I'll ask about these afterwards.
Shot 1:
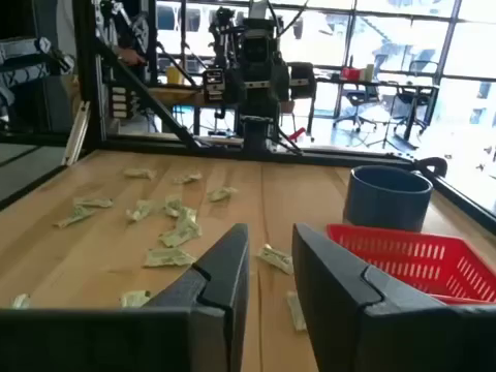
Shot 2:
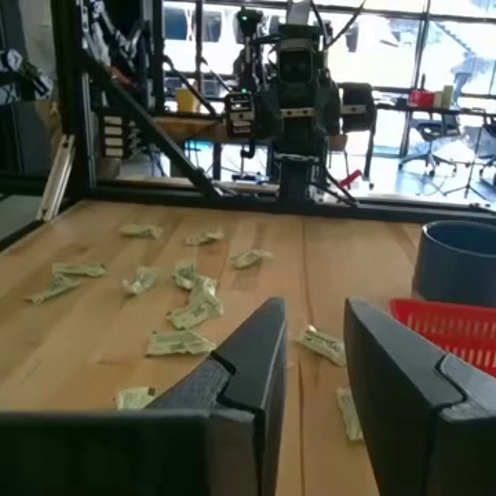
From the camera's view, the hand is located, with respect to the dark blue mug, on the left.
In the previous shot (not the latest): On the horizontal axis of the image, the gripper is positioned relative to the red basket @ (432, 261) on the left.
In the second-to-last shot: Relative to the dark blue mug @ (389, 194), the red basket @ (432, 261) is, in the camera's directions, 1.3 inches right, 2.9 inches down and 1.5 inches back.
